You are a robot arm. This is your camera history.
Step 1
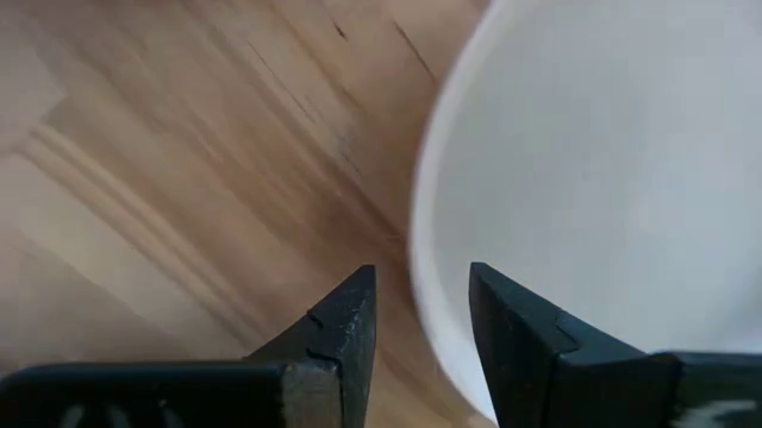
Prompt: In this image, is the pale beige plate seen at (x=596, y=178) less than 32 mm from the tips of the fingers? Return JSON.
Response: {"answer": false}

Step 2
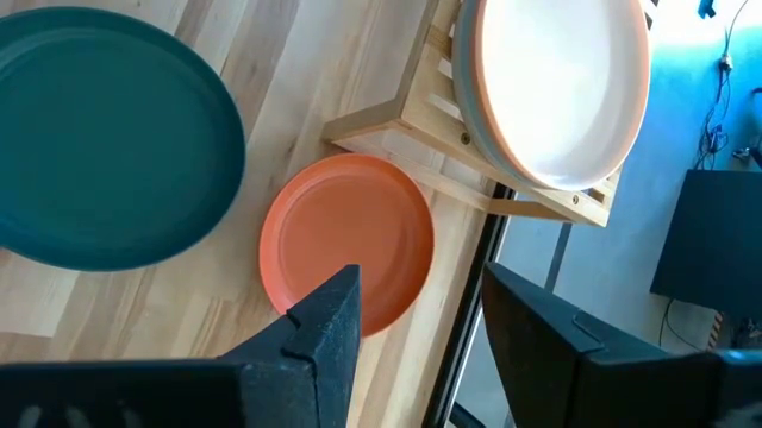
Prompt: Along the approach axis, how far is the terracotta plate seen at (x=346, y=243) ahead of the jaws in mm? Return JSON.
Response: {"answer_mm": 288}

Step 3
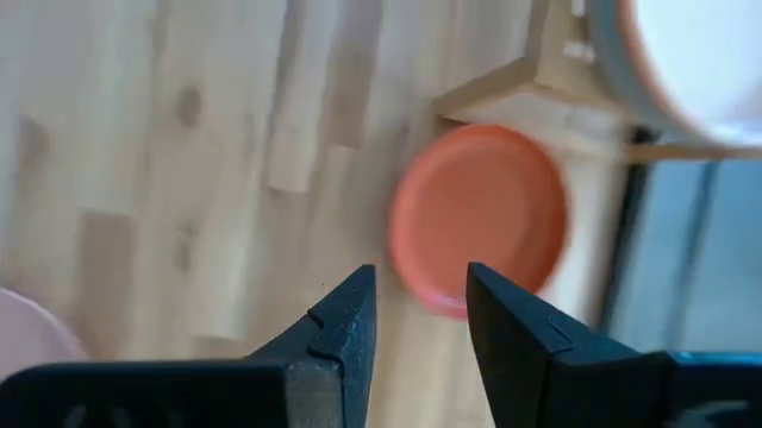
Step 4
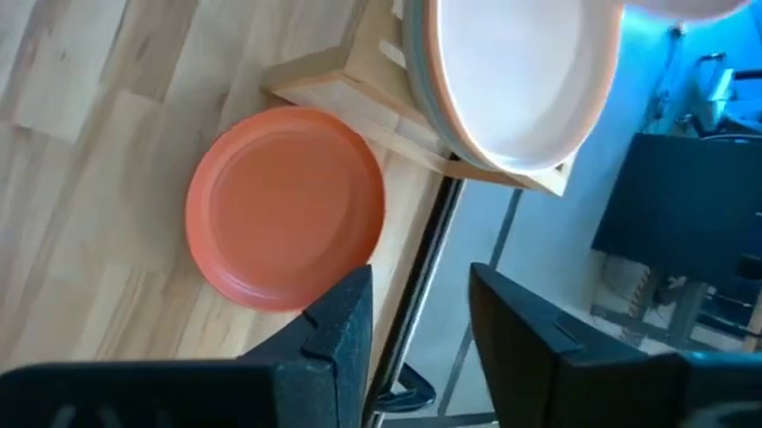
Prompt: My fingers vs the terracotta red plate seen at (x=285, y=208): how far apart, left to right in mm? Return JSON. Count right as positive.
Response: {"right_mm": -111}

